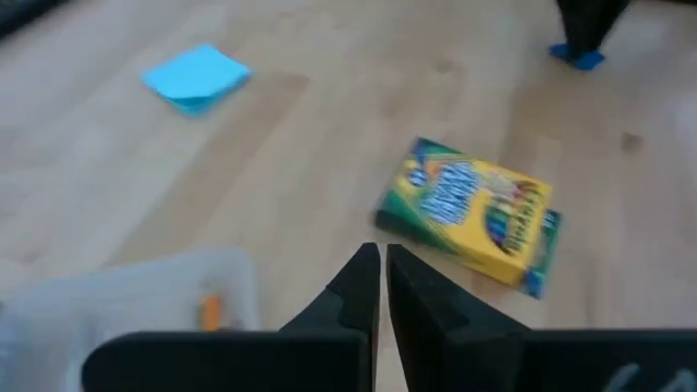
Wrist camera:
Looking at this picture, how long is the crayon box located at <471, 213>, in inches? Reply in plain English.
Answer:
The longest side of the crayon box located at <471, 213> is approximately 4.7 in.
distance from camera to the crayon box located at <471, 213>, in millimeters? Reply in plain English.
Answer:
The depth of the crayon box located at <471, 213> is 228 mm.
